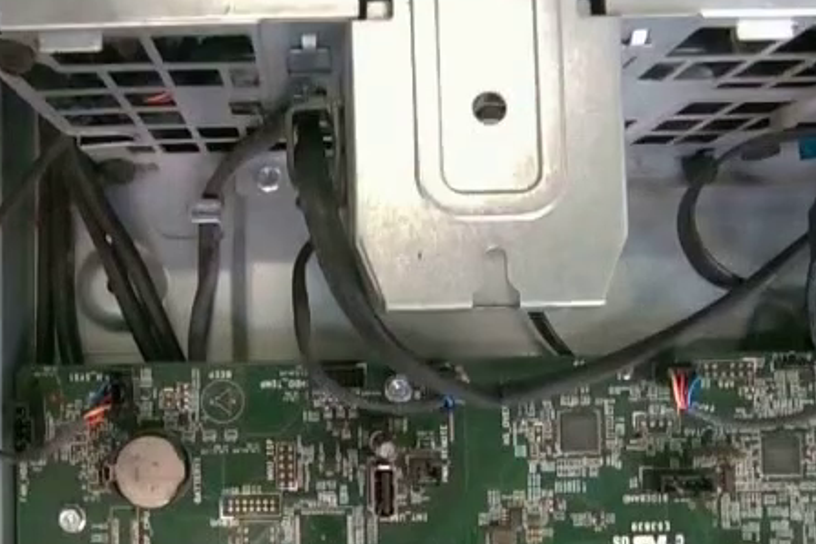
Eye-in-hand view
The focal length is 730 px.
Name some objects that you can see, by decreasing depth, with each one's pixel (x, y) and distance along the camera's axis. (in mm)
black cable: [44, 305], 222 mm
black cable: [70, 347], 221 mm
metal screw: [267, 177], 221 mm
black cable: [112, 240], 218 mm
black cable: [541, 324], 213 mm
black cable: [318, 375], 208 mm
metal screw: [398, 389], 207 mm
metal screw: [72, 519], 206 mm
black cable: [271, 130], 186 mm
black cable: [338, 261], 138 mm

